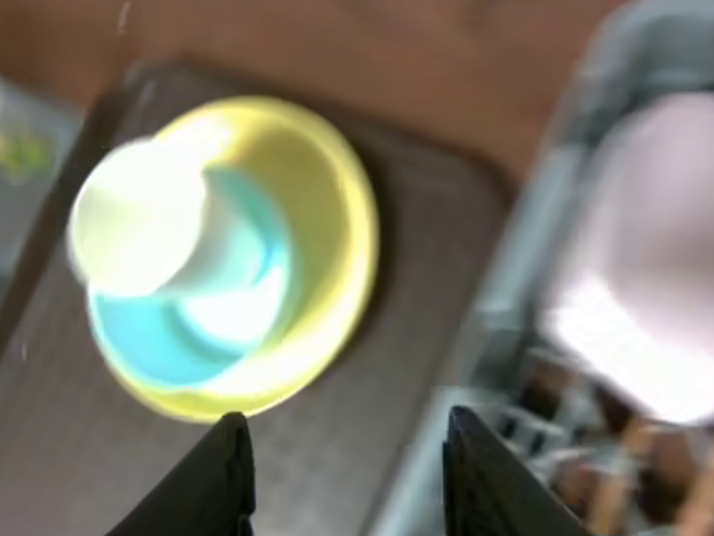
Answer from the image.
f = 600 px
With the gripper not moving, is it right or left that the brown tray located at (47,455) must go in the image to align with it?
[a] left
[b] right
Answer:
b
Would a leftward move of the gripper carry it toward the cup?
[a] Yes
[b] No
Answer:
a
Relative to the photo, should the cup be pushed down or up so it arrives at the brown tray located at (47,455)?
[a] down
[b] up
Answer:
a
